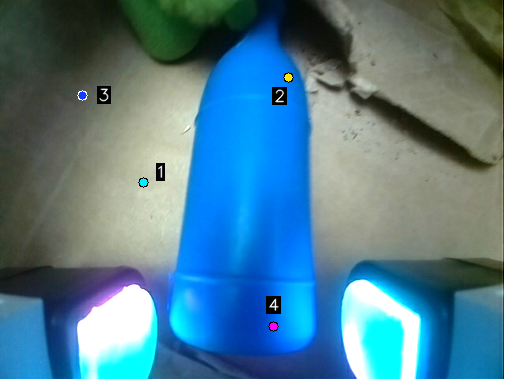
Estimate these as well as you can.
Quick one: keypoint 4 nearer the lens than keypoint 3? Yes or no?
Yes.
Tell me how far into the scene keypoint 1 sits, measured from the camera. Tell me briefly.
Keypoint 1 sits about 8.9 cm away.
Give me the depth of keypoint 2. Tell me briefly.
7.1 cm.
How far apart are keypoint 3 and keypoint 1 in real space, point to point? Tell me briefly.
Estimated: 3.8 cm.
